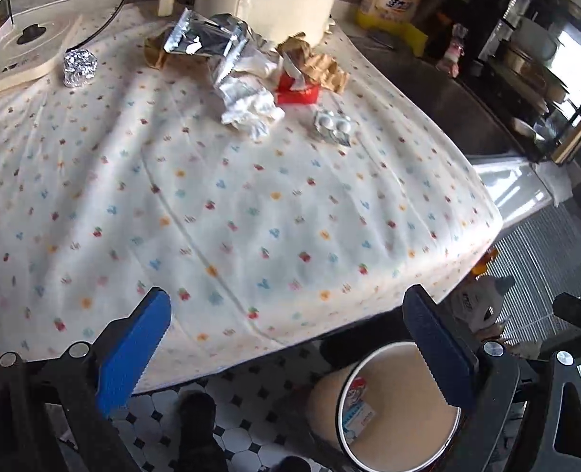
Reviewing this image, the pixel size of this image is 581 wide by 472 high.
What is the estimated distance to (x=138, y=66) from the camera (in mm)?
276

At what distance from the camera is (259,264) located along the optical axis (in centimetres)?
20.3

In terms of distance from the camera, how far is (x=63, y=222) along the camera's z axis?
17.2 centimetres

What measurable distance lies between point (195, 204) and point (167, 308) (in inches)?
4.82

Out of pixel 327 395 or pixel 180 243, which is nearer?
pixel 180 243

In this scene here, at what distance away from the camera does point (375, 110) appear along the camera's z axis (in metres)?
0.335

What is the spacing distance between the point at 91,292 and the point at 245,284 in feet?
0.347

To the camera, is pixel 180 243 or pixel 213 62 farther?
pixel 213 62

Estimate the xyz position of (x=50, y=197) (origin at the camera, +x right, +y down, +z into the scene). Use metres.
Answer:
(-0.197, -0.026, 0.179)

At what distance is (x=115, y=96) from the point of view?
0.249 meters

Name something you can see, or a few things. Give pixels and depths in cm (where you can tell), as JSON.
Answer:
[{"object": "dotted cloth", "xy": [200, 198], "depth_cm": 21.7}, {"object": "flat cream board", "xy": [24, 55]}]

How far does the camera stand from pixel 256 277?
197 mm

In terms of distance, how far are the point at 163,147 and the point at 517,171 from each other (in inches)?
21.52

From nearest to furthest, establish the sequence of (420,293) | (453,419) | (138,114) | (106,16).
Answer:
(420,293)
(138,114)
(106,16)
(453,419)

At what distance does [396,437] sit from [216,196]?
23.32 inches

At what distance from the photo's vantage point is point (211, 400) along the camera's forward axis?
35.76 inches

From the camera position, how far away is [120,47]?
0.298m

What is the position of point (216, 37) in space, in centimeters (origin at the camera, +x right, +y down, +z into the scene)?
(-7.6, -20.0, 24.2)
